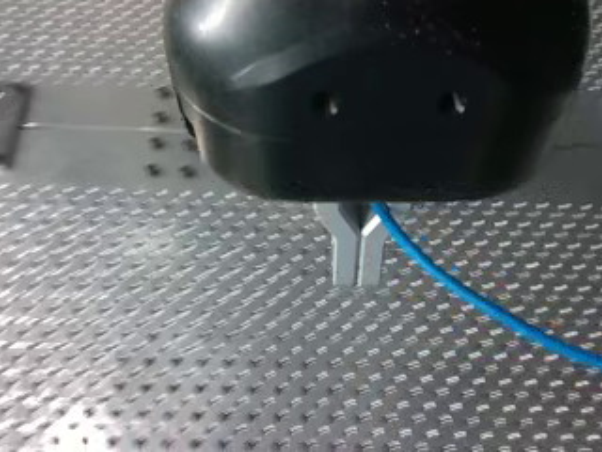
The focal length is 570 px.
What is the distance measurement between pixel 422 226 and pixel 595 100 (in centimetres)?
23.5

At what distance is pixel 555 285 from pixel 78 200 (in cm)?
41.6

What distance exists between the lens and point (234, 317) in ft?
1.502

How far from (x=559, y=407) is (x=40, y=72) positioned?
55.6cm

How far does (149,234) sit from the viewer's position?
0.492 meters

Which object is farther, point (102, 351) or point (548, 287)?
point (548, 287)

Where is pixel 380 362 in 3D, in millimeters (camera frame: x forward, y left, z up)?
(442, -62, -107)

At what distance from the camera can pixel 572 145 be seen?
54.2cm

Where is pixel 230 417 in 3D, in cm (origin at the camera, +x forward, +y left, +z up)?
(42.2, 5.2, -14.2)

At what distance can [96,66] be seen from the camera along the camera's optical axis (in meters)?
0.580

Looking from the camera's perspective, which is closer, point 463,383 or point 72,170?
point 463,383

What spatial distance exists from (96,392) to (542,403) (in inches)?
13.22

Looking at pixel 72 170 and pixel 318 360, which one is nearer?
pixel 318 360

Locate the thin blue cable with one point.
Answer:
[514, 326]

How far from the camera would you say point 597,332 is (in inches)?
17.86

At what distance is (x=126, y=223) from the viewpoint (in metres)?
0.497

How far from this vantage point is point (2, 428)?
0.417 meters

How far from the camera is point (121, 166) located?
52.4 centimetres
